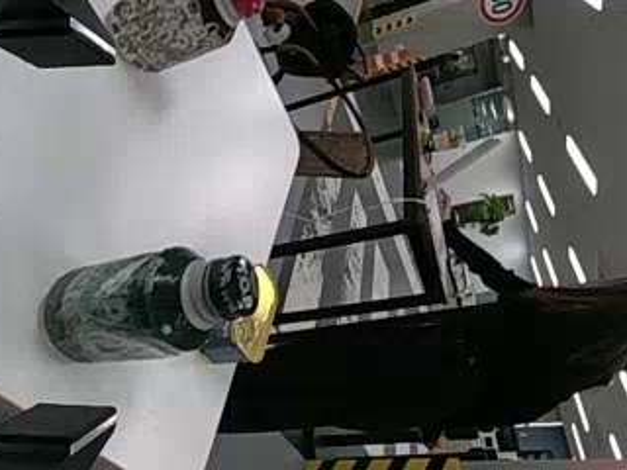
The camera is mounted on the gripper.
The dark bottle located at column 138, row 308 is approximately 63 mm in width.
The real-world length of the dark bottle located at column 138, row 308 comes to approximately 135 mm.
